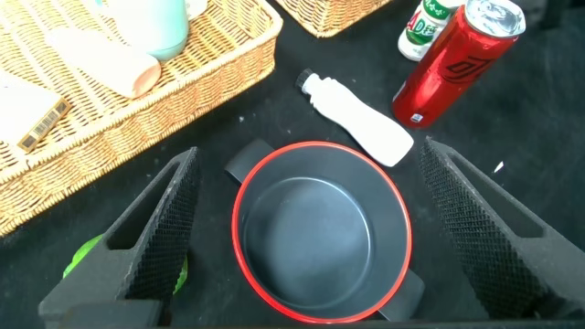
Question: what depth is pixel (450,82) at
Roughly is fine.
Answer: Roughly 29 cm.

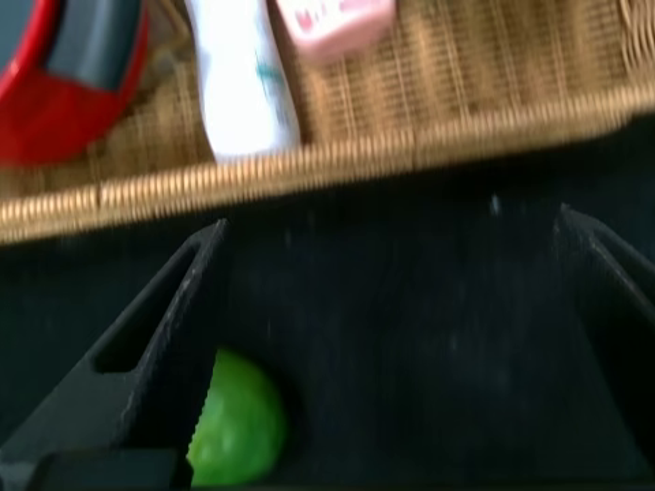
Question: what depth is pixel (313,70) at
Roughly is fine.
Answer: Roughly 24 cm.

